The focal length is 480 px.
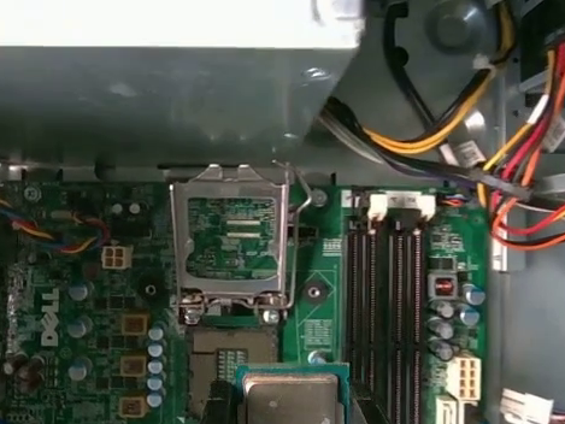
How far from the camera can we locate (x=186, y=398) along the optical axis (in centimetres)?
21.1

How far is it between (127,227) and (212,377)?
0.258 feet

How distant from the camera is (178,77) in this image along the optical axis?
0.312ft

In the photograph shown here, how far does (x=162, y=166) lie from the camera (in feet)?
0.735

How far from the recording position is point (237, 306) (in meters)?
0.214

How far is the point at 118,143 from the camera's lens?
17.0 centimetres

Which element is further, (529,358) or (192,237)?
(529,358)

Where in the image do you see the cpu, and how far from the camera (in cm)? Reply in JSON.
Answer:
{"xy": [292, 422], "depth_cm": 15.2}

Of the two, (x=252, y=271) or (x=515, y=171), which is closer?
(x=515, y=171)

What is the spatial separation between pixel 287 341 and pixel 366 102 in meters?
0.121

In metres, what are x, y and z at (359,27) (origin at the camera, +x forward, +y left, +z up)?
(0.081, -0.013, 0.031)

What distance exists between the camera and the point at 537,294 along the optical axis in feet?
0.796

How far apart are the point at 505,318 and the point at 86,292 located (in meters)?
0.203

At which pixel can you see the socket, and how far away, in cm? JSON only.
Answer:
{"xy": [225, 364], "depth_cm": 21.4}

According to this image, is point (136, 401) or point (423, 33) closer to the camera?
point (136, 401)

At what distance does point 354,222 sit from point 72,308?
0.438ft

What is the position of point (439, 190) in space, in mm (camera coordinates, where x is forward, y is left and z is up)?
(226, -73, 10)

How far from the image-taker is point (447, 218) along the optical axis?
226 millimetres

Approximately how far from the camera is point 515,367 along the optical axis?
24.0cm
